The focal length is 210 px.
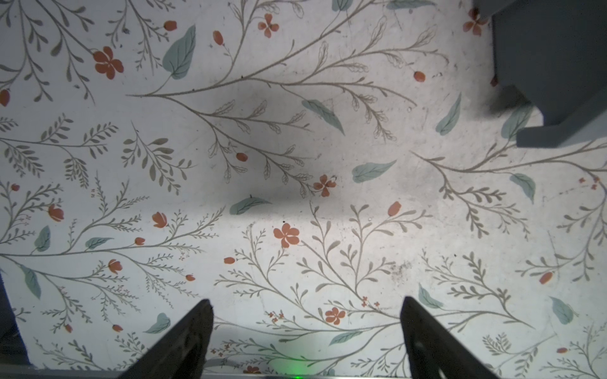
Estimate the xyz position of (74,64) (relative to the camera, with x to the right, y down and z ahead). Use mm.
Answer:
(-153, -78, 142)

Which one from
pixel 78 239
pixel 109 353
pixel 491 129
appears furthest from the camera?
pixel 109 353

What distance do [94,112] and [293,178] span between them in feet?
0.478

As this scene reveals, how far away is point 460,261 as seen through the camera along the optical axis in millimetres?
165

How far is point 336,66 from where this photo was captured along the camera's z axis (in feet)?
0.454

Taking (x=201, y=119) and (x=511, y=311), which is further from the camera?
(x=511, y=311)

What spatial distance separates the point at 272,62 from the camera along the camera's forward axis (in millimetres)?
139

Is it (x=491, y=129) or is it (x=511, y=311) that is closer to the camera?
(x=491, y=129)

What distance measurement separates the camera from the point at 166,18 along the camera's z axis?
0.135 meters

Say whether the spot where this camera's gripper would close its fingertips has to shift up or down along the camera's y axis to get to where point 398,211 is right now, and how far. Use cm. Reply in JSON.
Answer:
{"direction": "up", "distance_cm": 3.5}

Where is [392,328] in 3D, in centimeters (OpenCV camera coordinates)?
(7.5, 11.0, 17.9)

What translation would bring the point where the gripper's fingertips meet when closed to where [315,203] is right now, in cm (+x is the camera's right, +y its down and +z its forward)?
(0.9, -4.0, 6.3)

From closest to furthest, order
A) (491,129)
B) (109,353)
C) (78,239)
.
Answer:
(491,129), (78,239), (109,353)

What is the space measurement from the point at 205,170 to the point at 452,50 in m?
0.182

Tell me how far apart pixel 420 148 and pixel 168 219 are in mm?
193

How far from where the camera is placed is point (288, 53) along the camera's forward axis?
13.7cm

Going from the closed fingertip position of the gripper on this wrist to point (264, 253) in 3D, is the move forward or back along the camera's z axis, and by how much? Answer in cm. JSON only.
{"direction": "forward", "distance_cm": 7.3}

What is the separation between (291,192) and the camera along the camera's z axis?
15.7 centimetres

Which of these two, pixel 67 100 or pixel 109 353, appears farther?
pixel 109 353

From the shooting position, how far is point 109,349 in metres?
0.193

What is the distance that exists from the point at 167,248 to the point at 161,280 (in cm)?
2.9

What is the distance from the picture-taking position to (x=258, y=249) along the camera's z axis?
0.549ft

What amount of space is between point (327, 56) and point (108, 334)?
0.281 meters

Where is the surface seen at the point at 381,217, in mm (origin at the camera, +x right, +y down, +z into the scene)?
(58, 20, 159)

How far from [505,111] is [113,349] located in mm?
362

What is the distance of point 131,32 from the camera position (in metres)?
0.137

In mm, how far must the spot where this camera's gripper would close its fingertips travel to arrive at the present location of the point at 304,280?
79
